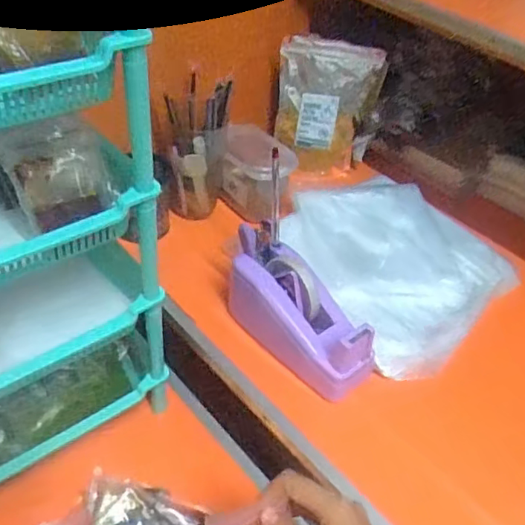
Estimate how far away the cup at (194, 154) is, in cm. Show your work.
Edges: (195, 70), (176, 213)
Real size ≈ 20.5 cm
Apparent size = √((195 - 176)² + (213 - 70)²) = 144 px
Focal length ≈ 560 px
Distance = focal length · real size / apparent size = 560 · 20.5 / 144 = 79.7 cm
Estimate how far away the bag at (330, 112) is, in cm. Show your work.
Edges: (318, 36), (318, 173)
Real size ≈ 22.1 cm
Apparent size = 173 - 36 = 137 px
Distance = focal length · real size / apparent size = 560 · 22.1 / 137 = 90.3 cm
